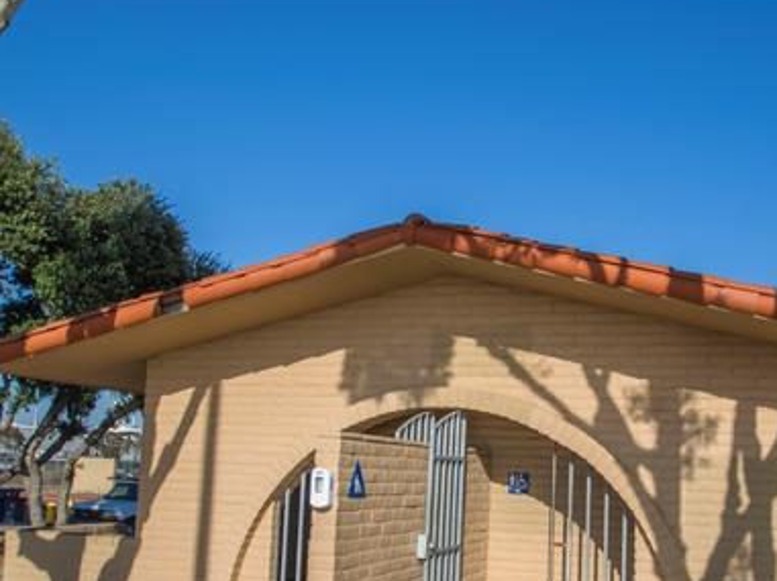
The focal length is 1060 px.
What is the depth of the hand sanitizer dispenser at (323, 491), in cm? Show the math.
Endpoints: (322, 467), (321, 510)
True size ≈ 32.4 cm
Size in the image = √((322 - 321)² + (510 - 467)²) = 43 px
Distance from the camera = focal length × true size / size in the image = 1060 × 32.4 / 43 = 798.7 cm
